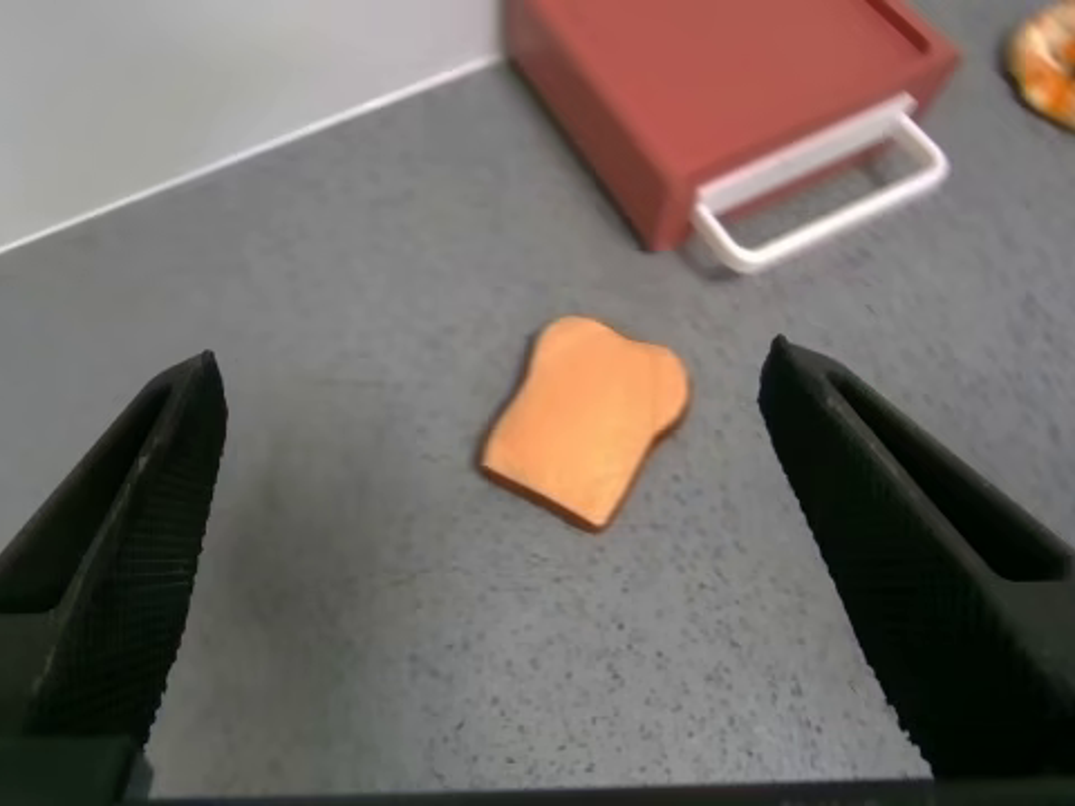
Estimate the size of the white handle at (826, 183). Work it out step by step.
True span: about 15.3 cm
Endpoints: (706, 240), (927, 137)
Apparent span = sqrt((927 - 706)^2 + (240 - 137)^2) = 244 px
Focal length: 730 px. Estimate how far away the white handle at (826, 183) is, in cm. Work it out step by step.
Distance = focal length * true span / apparent span = 730 * 15.3 / 244 = 45.8 cm
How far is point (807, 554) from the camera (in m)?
0.392
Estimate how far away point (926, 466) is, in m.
0.089
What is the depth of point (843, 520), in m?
0.097
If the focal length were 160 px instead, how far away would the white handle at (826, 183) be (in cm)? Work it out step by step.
Distance = focal length * true span / apparent span = 160 * 15.3 / 244 = 10.0 cm
